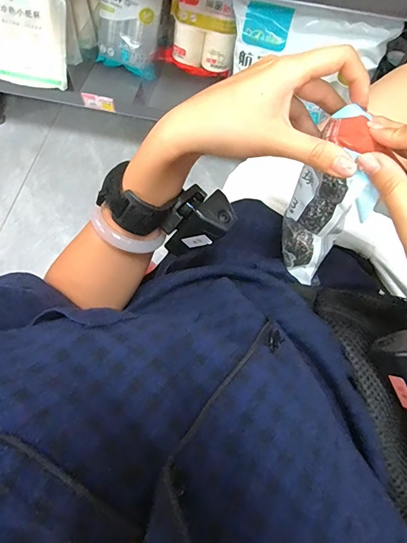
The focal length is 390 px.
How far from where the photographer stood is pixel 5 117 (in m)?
0.946

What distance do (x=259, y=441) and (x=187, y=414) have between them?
0.037 metres

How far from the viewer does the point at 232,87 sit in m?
0.231

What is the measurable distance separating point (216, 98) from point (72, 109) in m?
0.854

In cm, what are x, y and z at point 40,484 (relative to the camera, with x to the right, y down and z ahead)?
(-5.4, 6.9, 14.3)

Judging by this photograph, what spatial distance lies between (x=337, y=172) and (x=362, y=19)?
21.18 inches

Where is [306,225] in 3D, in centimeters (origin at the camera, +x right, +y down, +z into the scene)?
(8.2, -3.9, 30.7)

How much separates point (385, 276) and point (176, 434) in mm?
278

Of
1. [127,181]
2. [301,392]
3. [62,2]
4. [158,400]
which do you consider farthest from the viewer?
[62,2]

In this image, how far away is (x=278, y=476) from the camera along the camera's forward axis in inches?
7.46

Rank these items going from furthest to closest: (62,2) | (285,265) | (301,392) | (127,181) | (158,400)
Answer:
(62,2), (285,265), (127,181), (301,392), (158,400)

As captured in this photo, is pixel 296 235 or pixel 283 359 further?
pixel 296 235

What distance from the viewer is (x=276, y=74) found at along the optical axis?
22.5 cm

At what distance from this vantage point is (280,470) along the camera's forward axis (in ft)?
0.629

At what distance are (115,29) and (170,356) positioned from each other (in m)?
0.820

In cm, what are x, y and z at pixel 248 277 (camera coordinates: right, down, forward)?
(3.9, 0.2, 33.9)

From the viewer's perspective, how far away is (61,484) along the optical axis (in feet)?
0.477

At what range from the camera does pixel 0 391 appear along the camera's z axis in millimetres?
160

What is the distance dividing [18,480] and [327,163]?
0.698 ft

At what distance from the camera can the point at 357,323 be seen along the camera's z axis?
0.317m

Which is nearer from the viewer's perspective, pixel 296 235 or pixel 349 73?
pixel 349 73

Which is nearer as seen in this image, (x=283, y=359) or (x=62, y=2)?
(x=283, y=359)

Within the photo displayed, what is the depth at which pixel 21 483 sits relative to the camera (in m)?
0.142
